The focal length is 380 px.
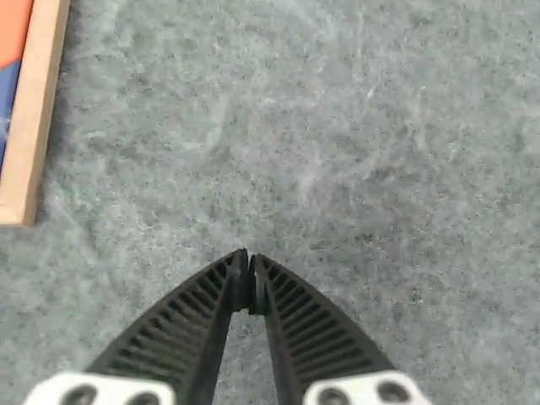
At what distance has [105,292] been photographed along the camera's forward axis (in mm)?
139

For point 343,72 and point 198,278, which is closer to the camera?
point 198,278

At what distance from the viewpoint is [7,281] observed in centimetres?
13.4

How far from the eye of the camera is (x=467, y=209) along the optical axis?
0.178 metres

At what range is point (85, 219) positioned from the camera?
143 millimetres

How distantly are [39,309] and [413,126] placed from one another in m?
0.173

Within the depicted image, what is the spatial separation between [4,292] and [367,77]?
0.174 metres

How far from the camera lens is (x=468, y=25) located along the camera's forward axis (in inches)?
8.06

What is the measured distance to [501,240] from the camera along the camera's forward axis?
17.8 centimetres

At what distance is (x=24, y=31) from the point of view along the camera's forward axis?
145 mm

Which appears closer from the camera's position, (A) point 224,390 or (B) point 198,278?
(B) point 198,278

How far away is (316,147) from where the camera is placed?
0.170m

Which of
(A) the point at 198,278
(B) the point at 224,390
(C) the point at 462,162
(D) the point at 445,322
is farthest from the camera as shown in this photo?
(C) the point at 462,162

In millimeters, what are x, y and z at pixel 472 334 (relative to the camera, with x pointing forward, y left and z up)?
(165, -84, -57)

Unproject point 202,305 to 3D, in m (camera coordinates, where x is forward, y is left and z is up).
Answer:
(0.100, 0.020, -0.027)

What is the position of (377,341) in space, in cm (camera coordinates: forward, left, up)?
(15.6, -4.0, -5.7)

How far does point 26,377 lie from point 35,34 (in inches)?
4.95

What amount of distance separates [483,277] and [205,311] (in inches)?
5.23

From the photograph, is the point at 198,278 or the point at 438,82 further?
the point at 438,82

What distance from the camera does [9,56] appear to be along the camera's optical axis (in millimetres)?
142

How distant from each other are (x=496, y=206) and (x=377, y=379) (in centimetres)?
13.9

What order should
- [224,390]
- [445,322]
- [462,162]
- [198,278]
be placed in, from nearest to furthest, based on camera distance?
[198,278] → [224,390] → [445,322] → [462,162]

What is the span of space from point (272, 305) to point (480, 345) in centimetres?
11.2
